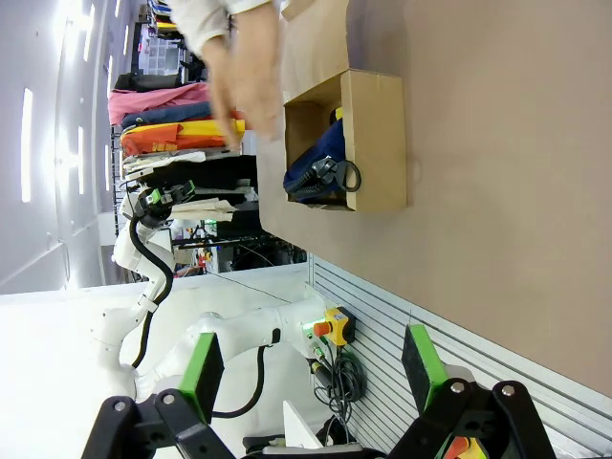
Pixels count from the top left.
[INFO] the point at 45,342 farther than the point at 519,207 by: 127.7 centimeters
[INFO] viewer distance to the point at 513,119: 28.3 centimeters
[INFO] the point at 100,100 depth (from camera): 577.5 centimeters
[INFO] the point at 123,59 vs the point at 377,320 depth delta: 570.3 centimeters
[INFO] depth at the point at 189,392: 10.0 centimeters
